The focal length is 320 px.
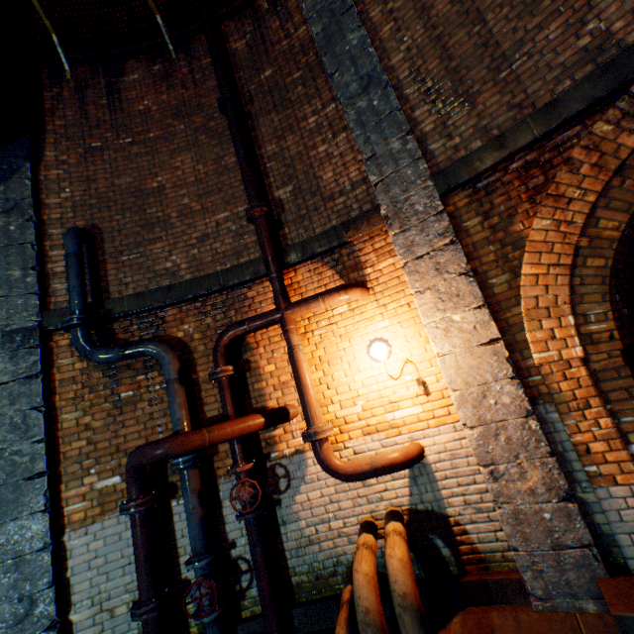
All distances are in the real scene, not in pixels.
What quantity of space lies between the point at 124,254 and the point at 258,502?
4012 millimetres

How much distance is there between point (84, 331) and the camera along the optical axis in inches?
159

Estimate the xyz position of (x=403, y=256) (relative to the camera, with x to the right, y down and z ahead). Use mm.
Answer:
(1038, -730, 3797)

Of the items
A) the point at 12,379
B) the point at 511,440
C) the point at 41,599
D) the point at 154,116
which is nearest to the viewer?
the point at 511,440

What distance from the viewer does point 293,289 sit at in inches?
175

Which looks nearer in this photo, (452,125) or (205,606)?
(205,606)

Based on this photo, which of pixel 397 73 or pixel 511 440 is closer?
pixel 511 440

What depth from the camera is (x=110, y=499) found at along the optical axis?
3902 mm

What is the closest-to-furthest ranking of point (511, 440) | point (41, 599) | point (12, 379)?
point (511, 440)
point (41, 599)
point (12, 379)

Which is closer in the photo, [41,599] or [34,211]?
[41,599]

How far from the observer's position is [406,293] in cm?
392

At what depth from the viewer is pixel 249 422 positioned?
3658 mm

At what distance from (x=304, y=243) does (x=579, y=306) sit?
10.4 feet

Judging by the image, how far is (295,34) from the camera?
5.18m

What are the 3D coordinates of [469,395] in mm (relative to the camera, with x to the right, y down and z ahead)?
(1594, 825, 3322)

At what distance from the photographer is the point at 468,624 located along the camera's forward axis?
9.88ft

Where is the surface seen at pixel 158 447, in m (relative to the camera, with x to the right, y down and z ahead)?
(-1.57, 1.28, 3.12)

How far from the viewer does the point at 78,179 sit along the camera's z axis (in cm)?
511

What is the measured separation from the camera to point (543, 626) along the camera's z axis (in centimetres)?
278

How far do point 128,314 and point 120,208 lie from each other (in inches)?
72.0

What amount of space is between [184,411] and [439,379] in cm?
310

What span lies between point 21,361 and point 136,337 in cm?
130

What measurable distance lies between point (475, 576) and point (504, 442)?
1.41m
